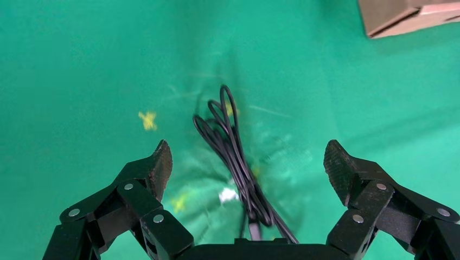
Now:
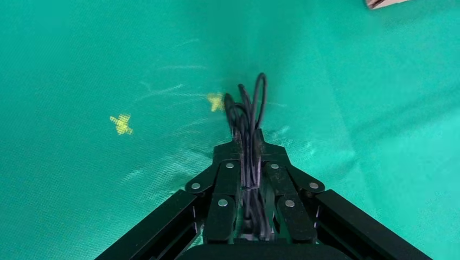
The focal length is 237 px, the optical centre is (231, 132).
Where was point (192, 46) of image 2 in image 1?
[213, 58]
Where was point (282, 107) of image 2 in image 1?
[287, 117]
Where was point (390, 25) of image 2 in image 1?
[386, 52]
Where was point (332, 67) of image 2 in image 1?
[333, 85]
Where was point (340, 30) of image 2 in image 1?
[342, 54]
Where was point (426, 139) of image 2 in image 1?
[412, 155]
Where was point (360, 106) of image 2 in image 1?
[355, 121]
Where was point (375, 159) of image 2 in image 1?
hidden
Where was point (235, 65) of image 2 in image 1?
[249, 77]
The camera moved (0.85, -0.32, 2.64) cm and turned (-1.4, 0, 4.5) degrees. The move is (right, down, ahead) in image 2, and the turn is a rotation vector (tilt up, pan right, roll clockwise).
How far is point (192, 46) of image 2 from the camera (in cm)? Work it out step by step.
Same point in image 1: (213, 58)
Lens distortion: small
Without the rotation = (213, 58) rotated by (1.4, 0, -4.5) degrees = (207, 53)
Parallax in x = 207 − 192 = 15 px
Pixels from centre = 207 − 231 = -24 px
Depth = (focal length × move right − pixels from centre × move ahead) / parallax = (237 × 0.85 − (-24) × 2.64) / 15 = (201.45 − (-63.36)) / 15 = 264.81 / 15 = 17.7 cm
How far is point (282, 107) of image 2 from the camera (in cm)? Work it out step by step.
Same point in image 1: (287, 117)
Lens distortion: small
Without the rotation = (287, 117) rotated by (1.4, 0, -4.5) degrees = (286, 107)
Parallax in x = 286 − 282 = 4 px, too small to triangulate
Estimated depth ≈ 18.7 cm
